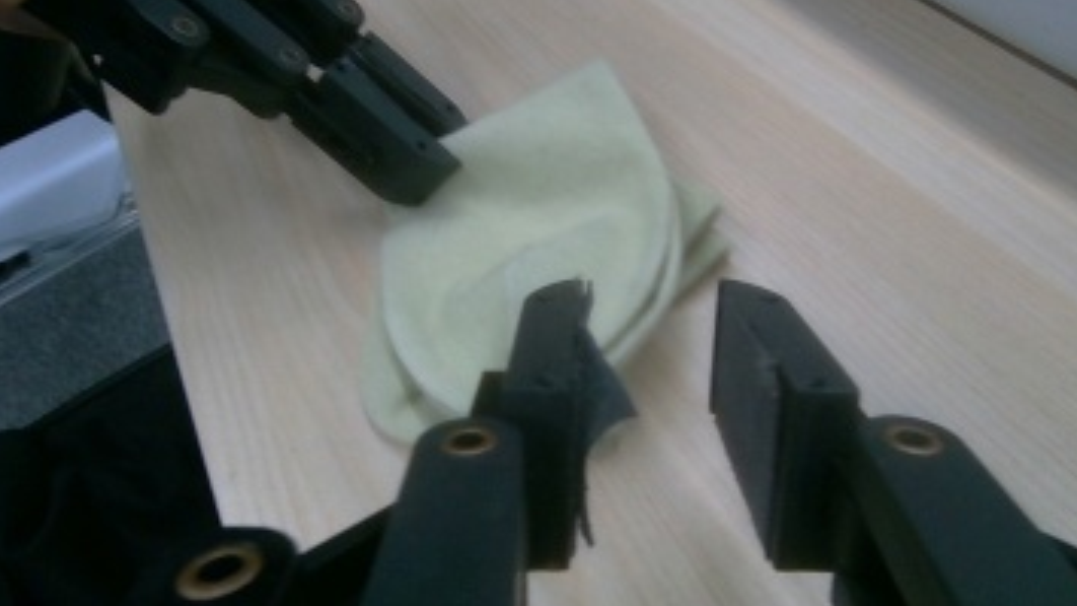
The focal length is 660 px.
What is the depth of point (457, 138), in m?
0.18
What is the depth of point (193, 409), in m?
0.18
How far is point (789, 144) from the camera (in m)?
0.19
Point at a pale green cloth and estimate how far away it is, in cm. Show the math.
Pixel: (561, 205)
Edge pixels: (372, 332), (677, 180)
Span in pixels = √((677 - 372)² + (332 - 180)²) = 341 px
Real span ≈ 9.2 cm
Depth = focal length · real span / span in pixels = 660 · 9.2 / 341 = 17.8 cm
